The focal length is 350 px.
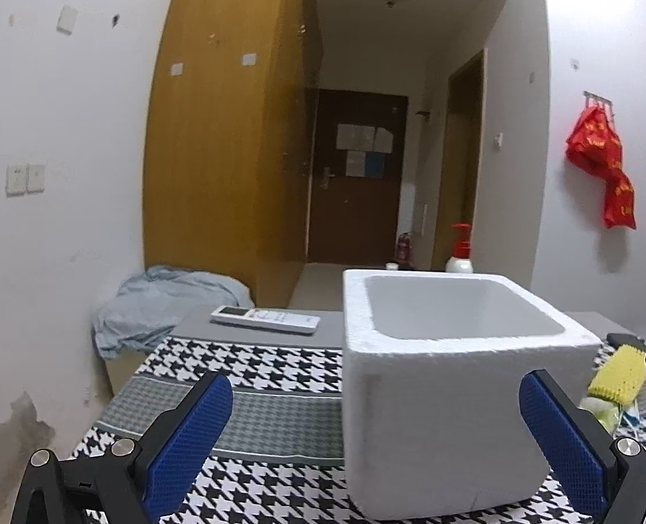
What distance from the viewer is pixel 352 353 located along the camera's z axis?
18.5 cm

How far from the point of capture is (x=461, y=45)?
7.605 feet

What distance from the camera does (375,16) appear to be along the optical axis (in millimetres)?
2583

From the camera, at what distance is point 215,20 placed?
129.1 centimetres

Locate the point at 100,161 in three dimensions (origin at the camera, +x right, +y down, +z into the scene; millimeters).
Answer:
(-880, -389, 1115)

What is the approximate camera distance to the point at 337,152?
384.2cm

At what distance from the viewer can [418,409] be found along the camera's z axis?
0.185m

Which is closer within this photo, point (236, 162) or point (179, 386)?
point (179, 386)

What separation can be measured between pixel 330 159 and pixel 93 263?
3.114m

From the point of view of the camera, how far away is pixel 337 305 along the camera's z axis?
2.818m

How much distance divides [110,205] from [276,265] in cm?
111.8

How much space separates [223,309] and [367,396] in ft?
1.564

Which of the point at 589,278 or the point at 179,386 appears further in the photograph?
the point at 589,278

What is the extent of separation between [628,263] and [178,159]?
7.713 feet

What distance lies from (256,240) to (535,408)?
1503 mm

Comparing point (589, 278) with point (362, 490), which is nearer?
point (362, 490)

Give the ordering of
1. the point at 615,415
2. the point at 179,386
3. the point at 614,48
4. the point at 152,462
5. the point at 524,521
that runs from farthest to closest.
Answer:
1. the point at 614,48
2. the point at 179,386
3. the point at 615,415
4. the point at 524,521
5. the point at 152,462

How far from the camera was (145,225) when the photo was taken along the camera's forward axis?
153.0cm

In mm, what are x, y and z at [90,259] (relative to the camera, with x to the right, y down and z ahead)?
(-902, -15, 1119)

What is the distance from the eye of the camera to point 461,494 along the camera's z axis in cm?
20.5

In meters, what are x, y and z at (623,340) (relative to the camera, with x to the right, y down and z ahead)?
(0.576, 0.153, 0.475)

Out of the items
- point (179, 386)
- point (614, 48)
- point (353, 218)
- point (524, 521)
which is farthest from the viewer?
point (353, 218)

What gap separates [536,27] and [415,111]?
8.077 ft
